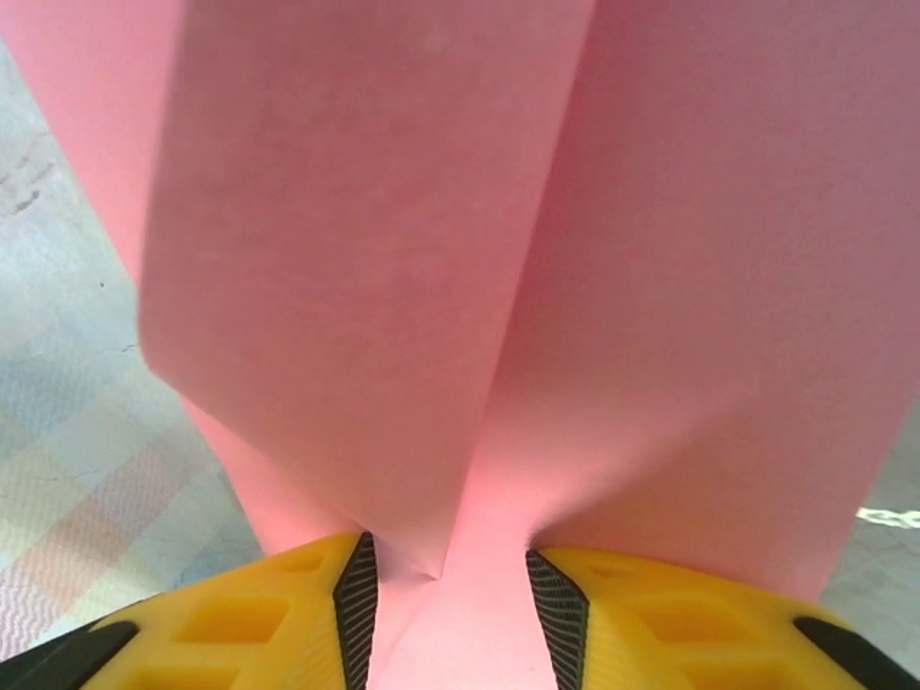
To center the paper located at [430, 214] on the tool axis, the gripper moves 0.004 m left and 0.059 m up.
